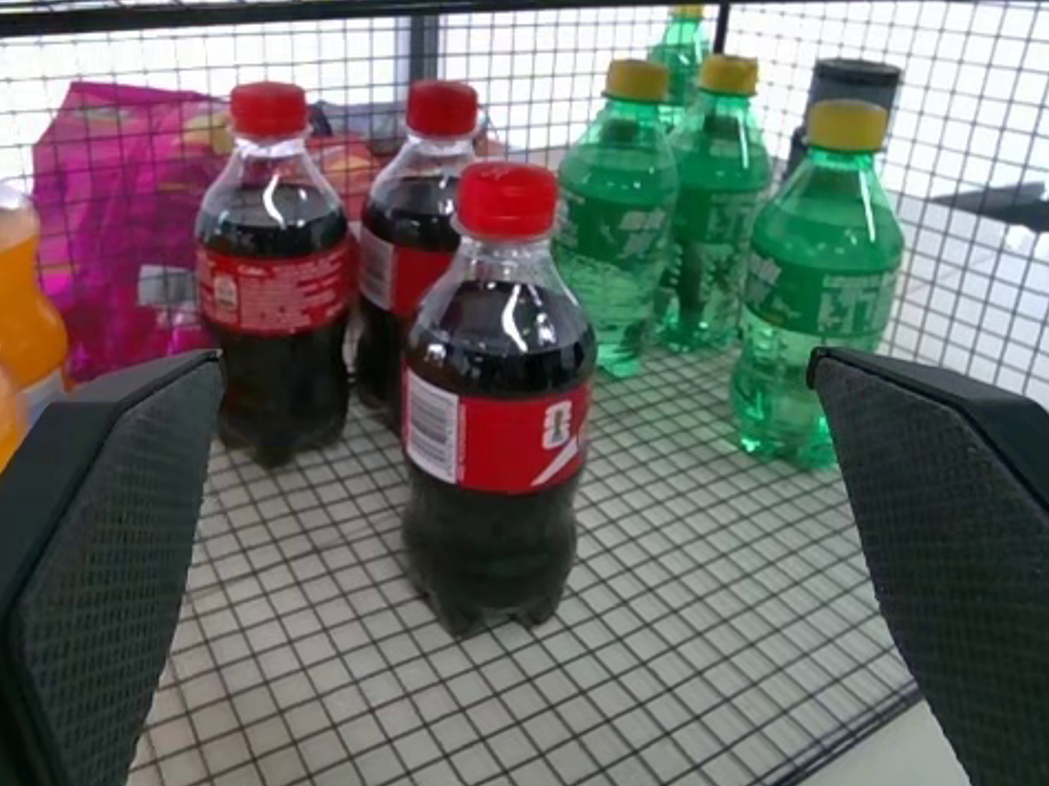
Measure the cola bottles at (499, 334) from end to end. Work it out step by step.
Physical size ≈ 15.2 cm
Opposite edges: (499, 162), (499, 621)
Size in the image = 621 - 162 = 459 px
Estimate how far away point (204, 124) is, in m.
0.488
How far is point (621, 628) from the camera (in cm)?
29.8
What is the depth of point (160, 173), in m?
0.449
